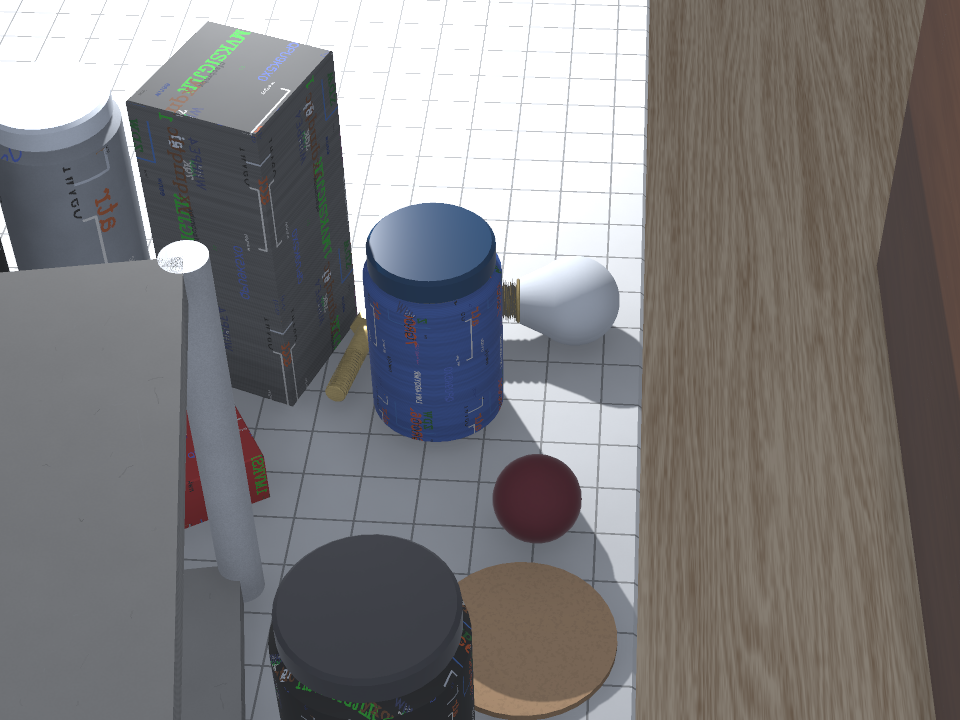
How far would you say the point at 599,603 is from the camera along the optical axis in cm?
82.9

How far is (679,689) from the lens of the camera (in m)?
1.605

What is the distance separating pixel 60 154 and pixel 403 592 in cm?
35.9

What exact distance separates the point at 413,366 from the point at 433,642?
0.774 ft

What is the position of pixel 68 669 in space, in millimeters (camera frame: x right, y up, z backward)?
(-133, -100, -550)

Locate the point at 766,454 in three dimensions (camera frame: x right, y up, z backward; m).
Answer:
(0.306, -0.101, -1.820)

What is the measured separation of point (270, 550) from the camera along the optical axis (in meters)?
0.862

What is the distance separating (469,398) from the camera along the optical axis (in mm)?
890

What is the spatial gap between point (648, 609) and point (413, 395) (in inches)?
33.27

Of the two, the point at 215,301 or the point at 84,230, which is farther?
the point at 84,230

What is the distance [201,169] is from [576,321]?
22.5cm

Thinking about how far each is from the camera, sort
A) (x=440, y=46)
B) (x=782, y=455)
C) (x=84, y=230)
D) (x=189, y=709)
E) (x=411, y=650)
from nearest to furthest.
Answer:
(x=411, y=650) → (x=189, y=709) → (x=84, y=230) → (x=440, y=46) → (x=782, y=455)

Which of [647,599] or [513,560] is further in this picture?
[647,599]

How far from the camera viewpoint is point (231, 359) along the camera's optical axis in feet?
3.053

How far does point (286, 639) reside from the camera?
2.173 ft

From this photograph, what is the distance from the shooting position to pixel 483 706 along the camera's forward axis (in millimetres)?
787

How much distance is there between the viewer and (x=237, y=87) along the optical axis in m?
0.837
